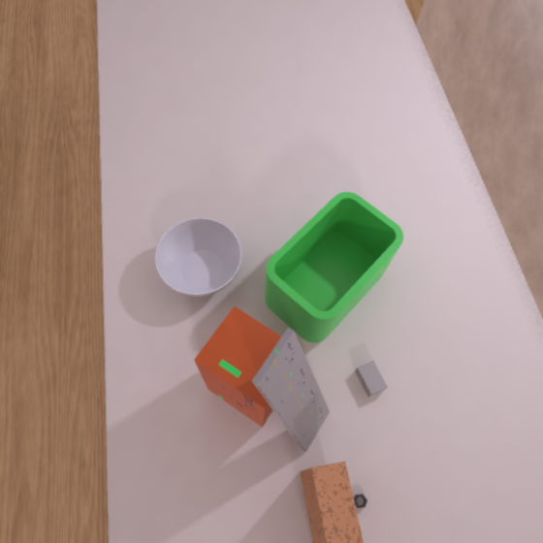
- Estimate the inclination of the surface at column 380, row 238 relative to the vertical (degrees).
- Approximately 0 degrees.
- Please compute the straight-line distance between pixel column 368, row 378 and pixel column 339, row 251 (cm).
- Approximately 17 cm.
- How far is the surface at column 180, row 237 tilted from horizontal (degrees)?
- Approximately 60 degrees.
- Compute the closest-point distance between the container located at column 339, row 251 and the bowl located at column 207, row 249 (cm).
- Approximately 4 cm.
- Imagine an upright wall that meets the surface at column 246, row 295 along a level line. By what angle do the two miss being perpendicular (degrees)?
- Approximately 0 degrees.
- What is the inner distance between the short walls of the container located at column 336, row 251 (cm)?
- Approximately 14 cm.
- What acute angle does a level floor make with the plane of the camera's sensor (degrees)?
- Approximately 25 degrees.
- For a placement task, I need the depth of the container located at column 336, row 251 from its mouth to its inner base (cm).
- Approximately 8 cm.
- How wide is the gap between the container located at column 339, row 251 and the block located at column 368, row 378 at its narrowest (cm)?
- Approximately 5 cm.
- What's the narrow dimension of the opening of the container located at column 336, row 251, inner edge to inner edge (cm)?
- Approximately 8 cm.
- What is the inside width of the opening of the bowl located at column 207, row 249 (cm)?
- Approximately 10 cm.
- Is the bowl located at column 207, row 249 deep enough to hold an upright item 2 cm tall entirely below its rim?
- Yep.
